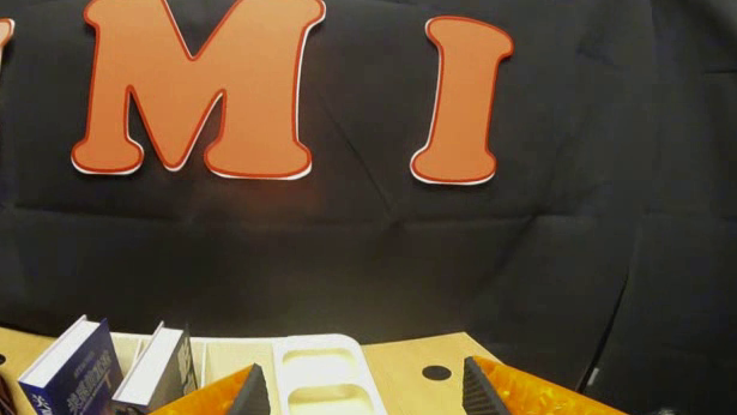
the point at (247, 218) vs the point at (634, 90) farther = the point at (634, 90)
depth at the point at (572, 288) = 73.1 centimeters
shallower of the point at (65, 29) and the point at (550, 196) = the point at (65, 29)
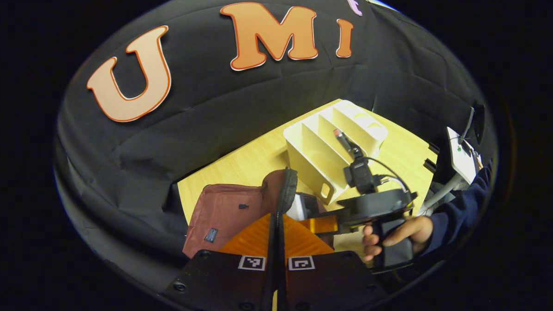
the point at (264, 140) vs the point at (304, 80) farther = the point at (264, 140)
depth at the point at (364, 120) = 49.7 centimeters
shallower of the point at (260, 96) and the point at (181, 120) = the point at (181, 120)
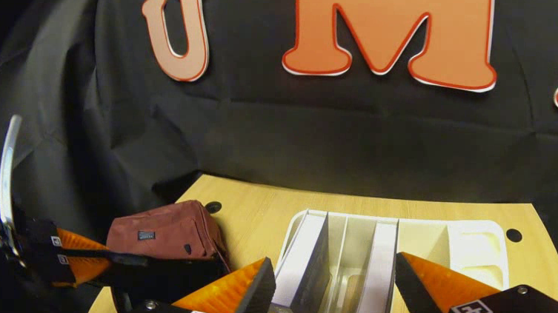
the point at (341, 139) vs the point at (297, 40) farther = the point at (341, 139)
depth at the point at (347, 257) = 39.9 centimeters
